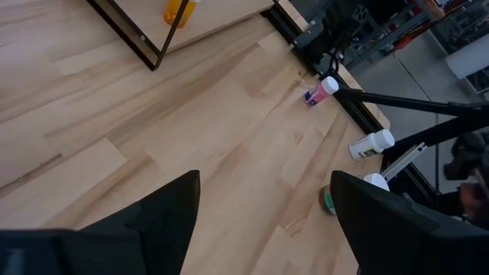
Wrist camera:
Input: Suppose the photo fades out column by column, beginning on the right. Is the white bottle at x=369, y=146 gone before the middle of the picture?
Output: yes
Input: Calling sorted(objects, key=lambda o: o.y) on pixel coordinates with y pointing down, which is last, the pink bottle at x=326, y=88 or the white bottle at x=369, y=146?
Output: the white bottle
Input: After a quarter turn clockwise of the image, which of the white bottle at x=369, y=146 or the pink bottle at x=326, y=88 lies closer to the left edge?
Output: the white bottle
